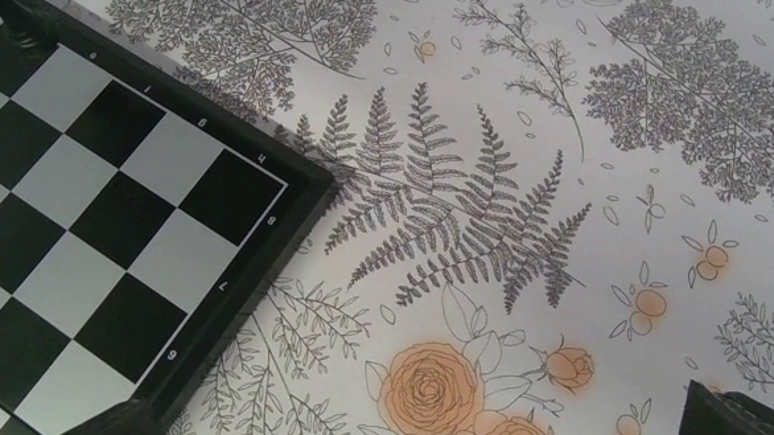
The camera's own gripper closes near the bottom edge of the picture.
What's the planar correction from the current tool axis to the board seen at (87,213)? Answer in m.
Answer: 0.143 m to the left / 0.022 m down
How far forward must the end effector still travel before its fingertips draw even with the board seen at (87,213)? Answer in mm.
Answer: Approx. 136 mm
